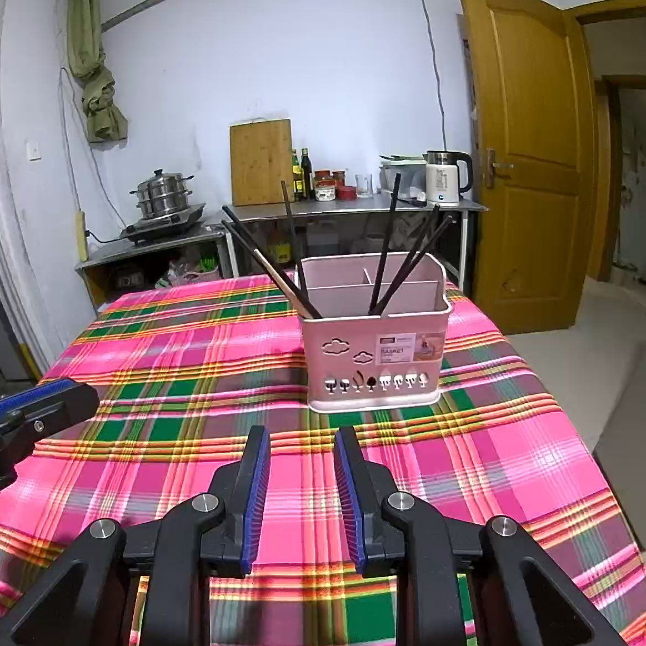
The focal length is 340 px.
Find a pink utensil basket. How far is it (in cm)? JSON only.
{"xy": [364, 361], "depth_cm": 33.2}
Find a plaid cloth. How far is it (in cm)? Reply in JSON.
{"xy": [191, 366], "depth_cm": 46.9}
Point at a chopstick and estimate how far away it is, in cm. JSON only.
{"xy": [376, 288], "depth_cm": 30.4}
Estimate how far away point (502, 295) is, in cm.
153.6
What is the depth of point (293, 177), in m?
1.528
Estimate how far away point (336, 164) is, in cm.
155.3
